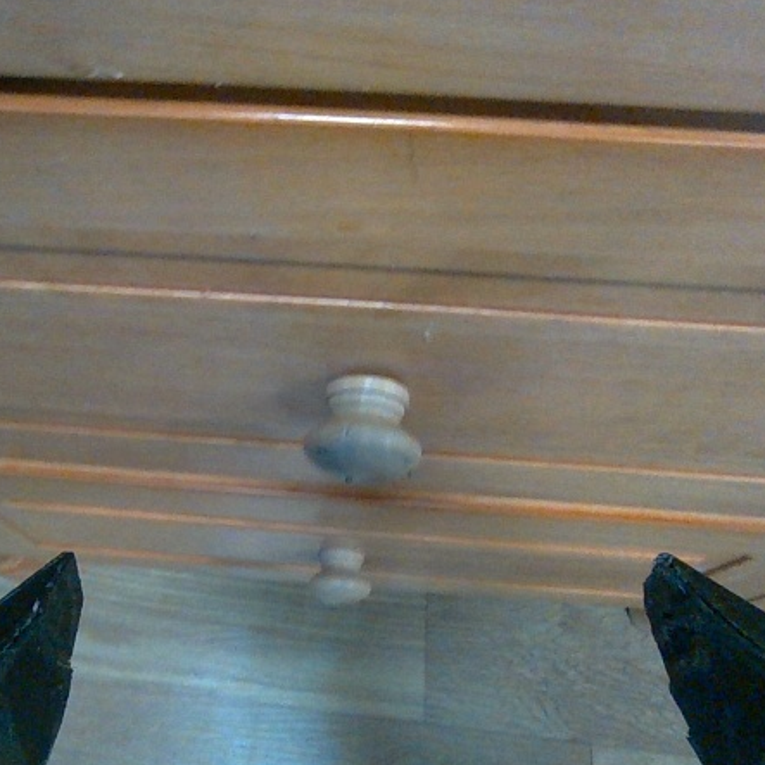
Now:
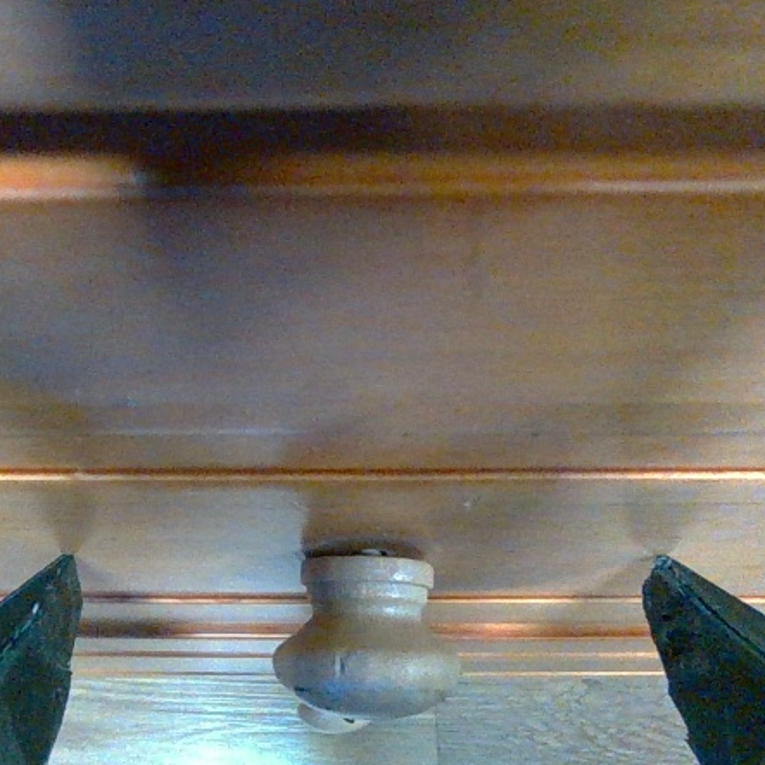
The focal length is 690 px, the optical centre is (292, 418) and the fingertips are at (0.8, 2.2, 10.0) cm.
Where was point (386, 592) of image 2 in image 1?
[376, 401]
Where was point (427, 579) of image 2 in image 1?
[404, 397]
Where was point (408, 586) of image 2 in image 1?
[390, 399]
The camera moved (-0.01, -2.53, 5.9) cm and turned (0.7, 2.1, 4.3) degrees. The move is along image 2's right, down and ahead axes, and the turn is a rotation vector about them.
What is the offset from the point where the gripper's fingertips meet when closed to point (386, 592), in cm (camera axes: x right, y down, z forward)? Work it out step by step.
In image 1: (376, 401)
Lens distortion: small
With the camera's turn undone = (376, 401) rotated by (-0.7, -2.1, -4.3) degrees = (349, 404)
Disparity in y = 404 - 592 = -188 px
Pixels from centre = 404 - 418 = -14 px
Depth = (focal length × move down - pixels from centre × move ahead) / disparity = (690 × (-2.53) - (-14) × 5.9) / (-188) = (-1745.7 - (-82.6)) / (-188) = -1663.1 / (-188) = 8.8 cm
Right of the camera = (x - centre x) × depth / focal length = (386 - 292) × 8.8 / 690 = 1.2 cm
Down from the camera = (y - centre y) × depth / focal length = (592 - 418) × 8.8 / 690 = 2.2 cm
Offset = (right, down, depth) - fingertips = (1.2, 2.2, 8.8) - (0.8, 2.2, 10.0) = (0.4, 0.0, -1.2) cm
Would the fingertips close on that exact spot? yes
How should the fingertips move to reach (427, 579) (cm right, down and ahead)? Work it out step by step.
In image 1: (404, 397)
Lens distortion: small
With the camera's turn undone = (404, 397) rotated by (-0.7, -2.1, -4.3) degrees = (377, 398)
Disparity in y = 398 - 579 = -181 px
Pixels from centre = 398 - 418 = -20 px
Depth = (focal length × move down - pixels from centre × move ahead) / disparity = (690 × (-2.53) - (-20) × 5.9) / (-181) = (-1745.7 - (-118)) / (-181) = -1627.7 / (-181) = 9.0 cm
Right of the camera = (x - centre x) × depth / focal length = (427 - 292) × 9.0 / 690 = 1.8 cm
Down from the camera = (y - centre y) × depth / focal length = (579 - 418) × 9.0 / 690 = 2.1 cm
Offset = (right, down, depth) - fingertips = (1.8, 2.1, 9.0) - (0.8, 2.2, 10.0) = (1.0, -0.1, -1.0) cm
Would the fingertips close on that exact spot? yes
